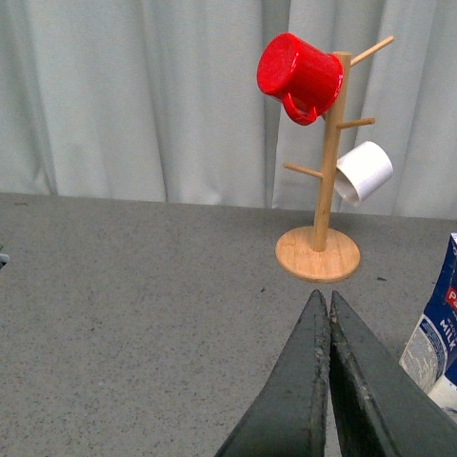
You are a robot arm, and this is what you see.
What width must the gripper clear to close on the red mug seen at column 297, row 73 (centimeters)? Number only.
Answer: 9
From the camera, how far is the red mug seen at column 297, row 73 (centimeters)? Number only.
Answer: 38
